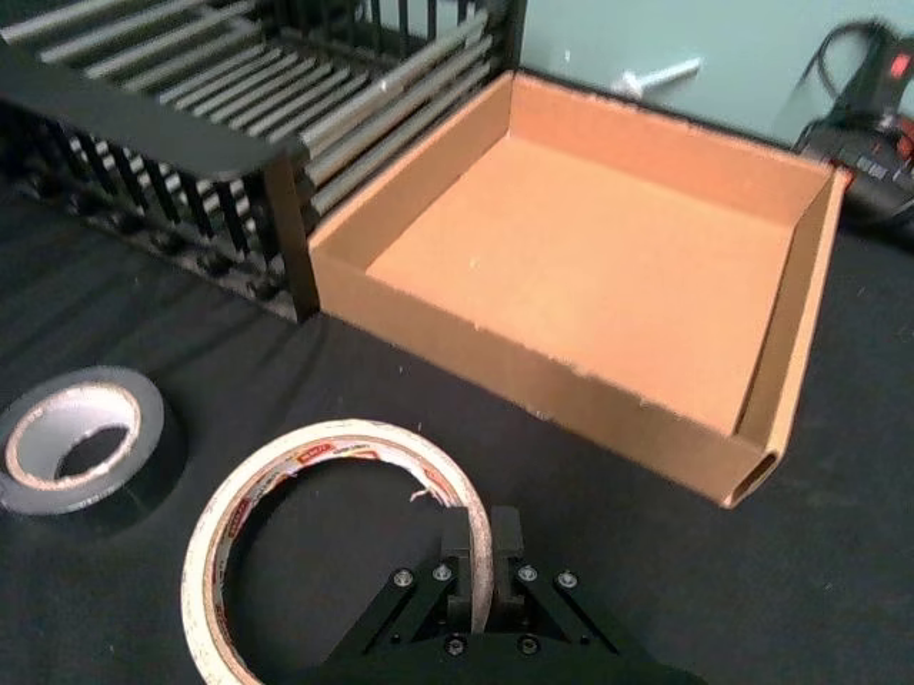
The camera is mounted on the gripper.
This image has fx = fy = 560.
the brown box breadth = 8.0 inches
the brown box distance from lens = 11.7 inches
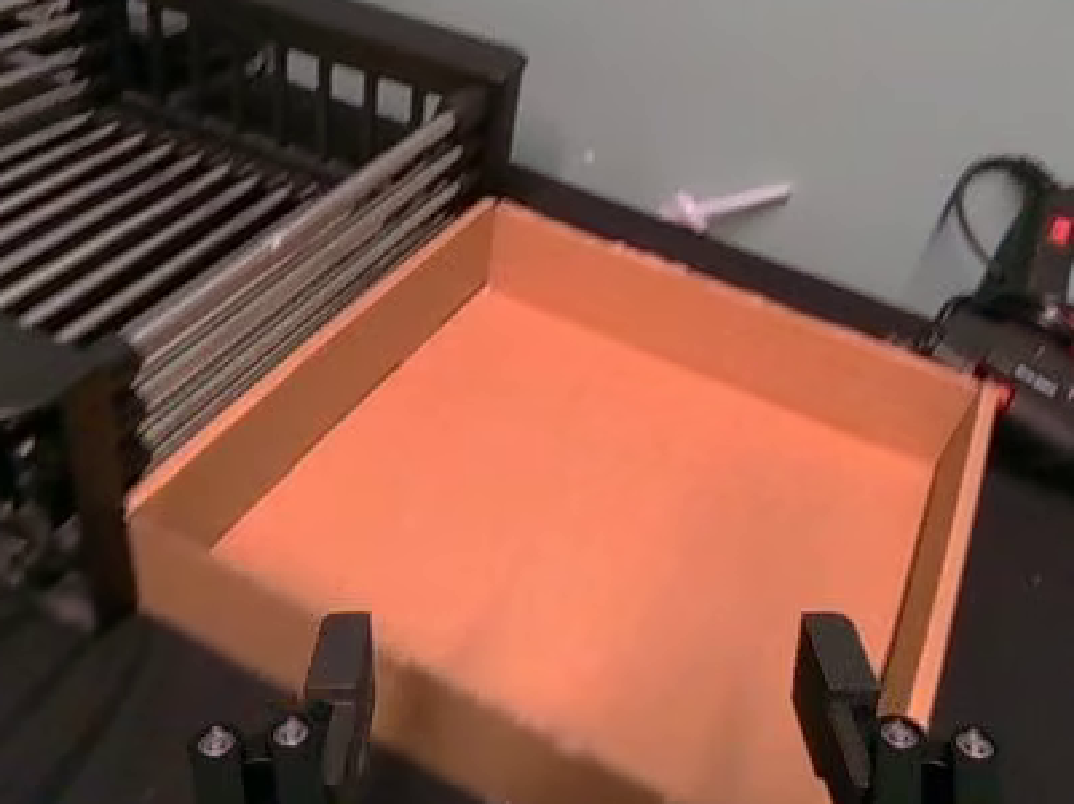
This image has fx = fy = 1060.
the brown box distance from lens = 14.0 inches
